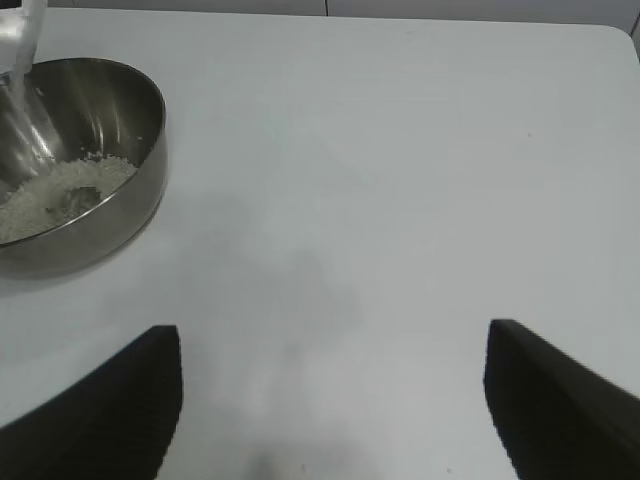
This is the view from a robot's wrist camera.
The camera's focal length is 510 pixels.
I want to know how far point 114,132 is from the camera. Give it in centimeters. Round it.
50 centimeters
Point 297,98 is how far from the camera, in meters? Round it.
0.57 meters
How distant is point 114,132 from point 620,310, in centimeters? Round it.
47 centimeters
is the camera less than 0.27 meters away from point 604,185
No
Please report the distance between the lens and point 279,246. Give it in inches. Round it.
17 inches
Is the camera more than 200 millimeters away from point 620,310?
Yes
